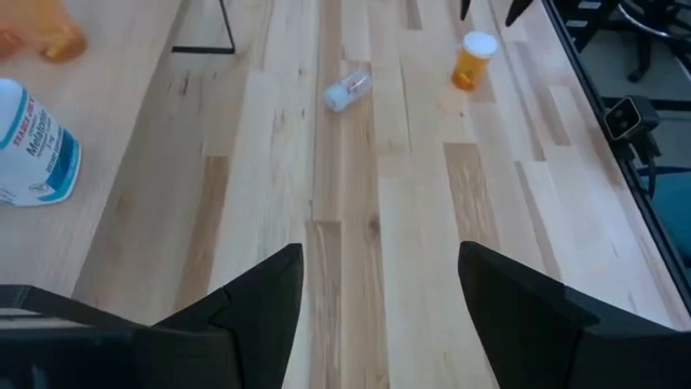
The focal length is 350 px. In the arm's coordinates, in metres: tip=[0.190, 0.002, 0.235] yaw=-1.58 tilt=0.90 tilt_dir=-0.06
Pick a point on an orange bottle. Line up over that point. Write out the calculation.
Orange bottle: at (37, 23)
Going straight down, the gripper lands at: (342, 359)
Offset right in the picture ≈ -0.231 m
Offset up in the picture ≈ 0.196 m
Picture right, in the arm's axes = (cos(yaw), sin(yaw)) = (cos(-1.58), sin(-1.58)) = (-0.009, -1.000)
Picture up, in the arm's axes = (-sin(yaw), cos(yaw)) = (1.000, -0.009)
Move = offset right · picture right + offset up · picture up = -0.231 · (-0.009, -1.000) + 0.196 · (1.000, -0.009) = (0.198, 0.229) m
Target = tip + move = (0.190, 0.002) + (0.198, 0.229) = (0.388, 0.231) m
Distance to move = √(0.198² + 0.229²) = 0.303 m
Already lined up (within 0.02 m)? 0.303 ≥ 0.02, so no
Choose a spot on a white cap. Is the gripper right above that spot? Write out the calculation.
White cap: at (481, 44)
Going straight down, the gripper lands at: (342, 359)
Offset right in the picture ≈ 0.173 m
Offset up in the picture ≈ 0.367 m
Picture right, in the arm's axes = (cos(yaw), sin(yaw)) = (cos(-1.58), sin(-1.58)) = (-0.009, -1.000)
Picture up, in the arm's axes = (-sin(yaw), cos(yaw)) = (1.000, -0.009)
Move = offset right · picture right + offset up · picture up = 0.173 · (-0.009, -1.000) + 0.367 · (1.000, -0.009) = (0.365, -0.176) m
Target = tip + move = (0.190, 0.002) + (0.365, -0.176) = (0.555, -0.174) m
Distance to move = √(0.365² + (-0.176)²) = 0.405 m
Lined up (within 0.02 m)? 0.405 ≥ 0.02, so no
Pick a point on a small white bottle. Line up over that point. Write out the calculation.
Small white bottle: at (351, 88)
Going straight down, the gripper lands at: (342, 359)
Offset right in the picture ≈ 0.007 m
Offset up in the picture ≈ 0.338 m
Picture right, in the arm's axes = (cos(yaw), sin(yaw)) = (cos(-1.58), sin(-1.58)) = (-0.009, -1.000)
Picture up, in the arm's axes = (-sin(yaw), cos(yaw)) = (1.000, -0.009)
Move = offset right · picture right + offset up · picture up = 0.007 · (-0.009, -1.000) + 0.338 · (1.000, -0.009) = (0.338, -0.010) m
Target = tip + move = (0.190, 0.002) + (0.338, -0.010) = (0.528, -0.008) m
Distance to move = √(0.338² + (-0.010)²) = 0.338 m
Already lined up (within 0.02 m)? 0.338 ≥ 0.02, so no
